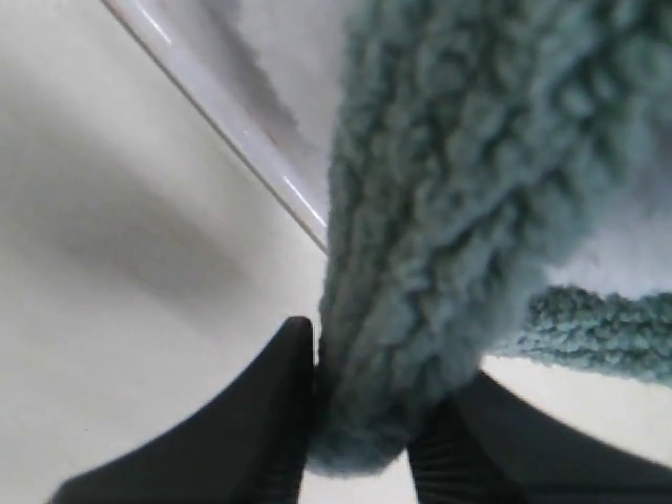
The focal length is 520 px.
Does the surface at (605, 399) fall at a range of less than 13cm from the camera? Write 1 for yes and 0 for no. 0
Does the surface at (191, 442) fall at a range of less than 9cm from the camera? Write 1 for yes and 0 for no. 1
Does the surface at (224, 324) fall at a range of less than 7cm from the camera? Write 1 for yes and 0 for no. 0
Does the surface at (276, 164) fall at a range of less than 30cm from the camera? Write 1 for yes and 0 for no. 1
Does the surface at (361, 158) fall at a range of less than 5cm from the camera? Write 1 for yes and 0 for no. 0
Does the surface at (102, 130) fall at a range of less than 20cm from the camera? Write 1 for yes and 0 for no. 1
